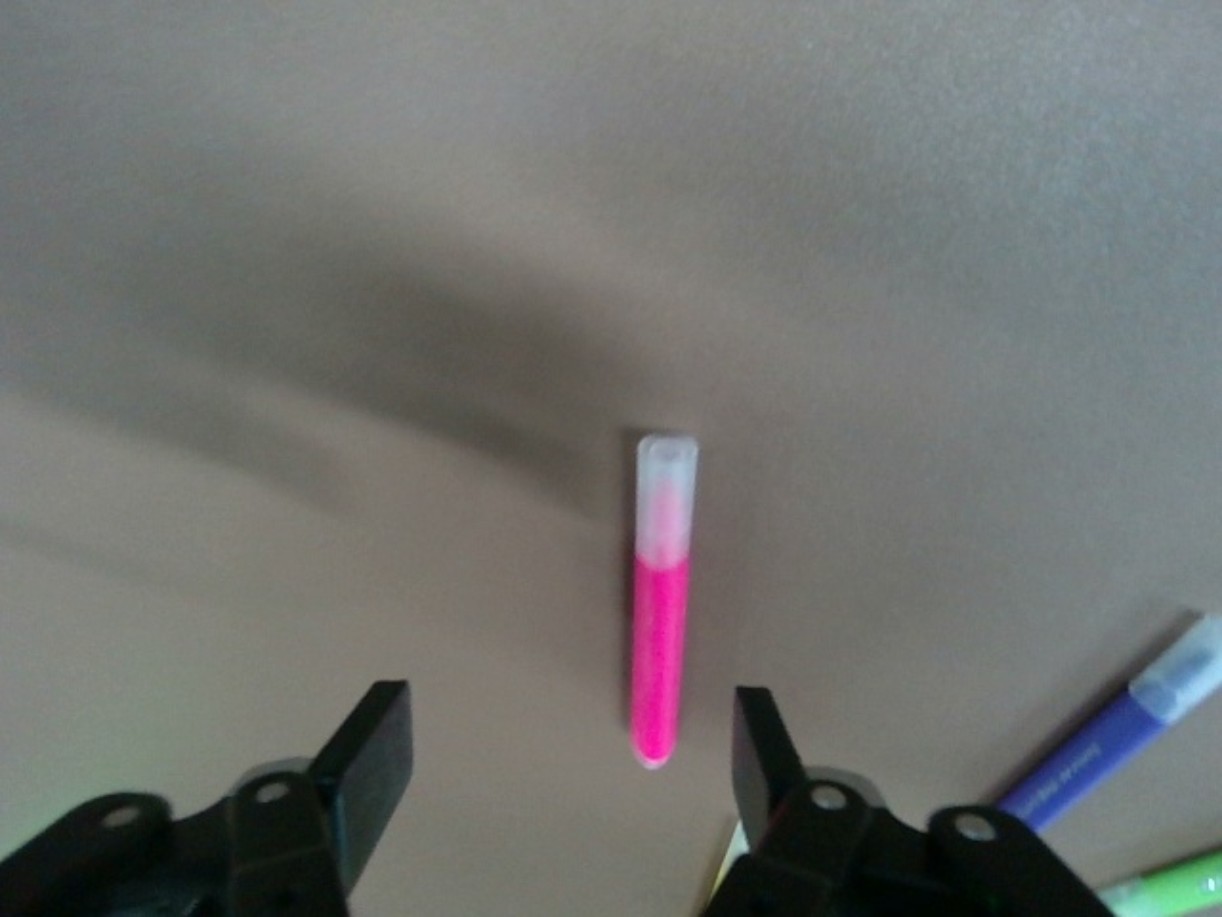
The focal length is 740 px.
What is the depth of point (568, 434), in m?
0.196
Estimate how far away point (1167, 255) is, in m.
0.161
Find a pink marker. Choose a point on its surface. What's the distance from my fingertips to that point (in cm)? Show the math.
Where the fingertips would meet: pixel (569, 746), depth ≈ 16.4 cm
Pink marker: pixel (661, 608), depth ≈ 22.2 cm
Ahead = object depth - fingertip depth = 22.2 - 16.4 = 5.8 cm
Right of the fingertips ≈ 2.4 cm
Down from the fingertips ≈ -2.0 cm
Total distance = √(ahead² + right² + down²) = √(5.8² + 2.4² + (-2.0)²) = 6.6 cm
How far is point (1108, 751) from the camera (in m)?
0.245
